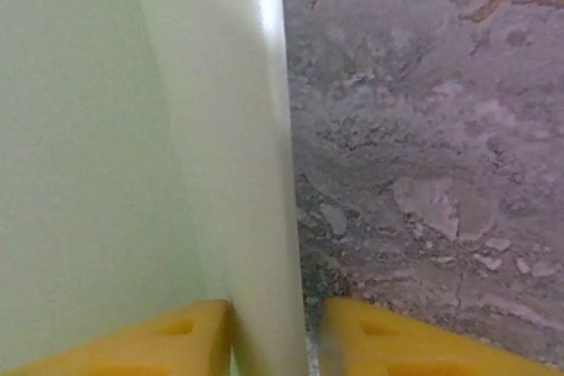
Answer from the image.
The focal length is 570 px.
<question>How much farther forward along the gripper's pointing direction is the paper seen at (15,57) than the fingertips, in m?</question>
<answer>0.03 meters</answer>
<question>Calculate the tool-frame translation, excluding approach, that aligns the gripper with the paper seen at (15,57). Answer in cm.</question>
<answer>Left 5 centimeters / up 4 centimeters</answer>
